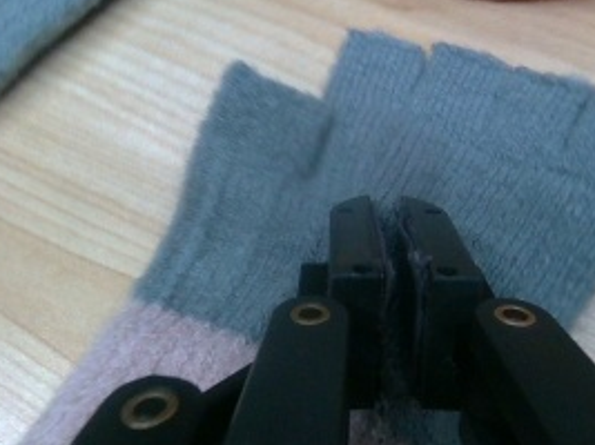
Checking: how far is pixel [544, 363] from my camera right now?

5.8 centimetres

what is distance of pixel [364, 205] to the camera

9.8 centimetres

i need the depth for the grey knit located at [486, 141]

11.1 centimetres

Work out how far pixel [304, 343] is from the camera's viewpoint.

6.5 centimetres

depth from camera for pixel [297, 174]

11.1 centimetres

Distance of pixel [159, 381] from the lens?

6.3 centimetres

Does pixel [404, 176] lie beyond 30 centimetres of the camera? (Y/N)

N

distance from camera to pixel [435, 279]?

7.3 centimetres

